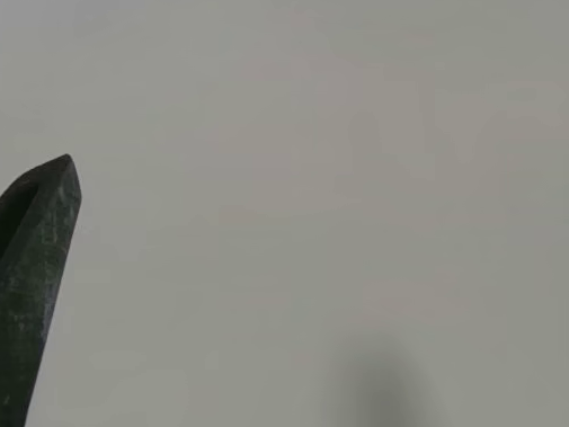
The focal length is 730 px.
Looking through the camera, the spot at pixel <314, 135> is about 271 mm away.
The depth at the spot at pixel <383, 68> is 296 mm.
distance from the spot at pixel <237, 304> to the spot at pixel <314, 135> is roughly 80 mm
Comparing how far the spot at pixel <237, 304> and the spot at pixel <499, 21> are from the camera, the nearer is the spot at pixel <237, 304>.
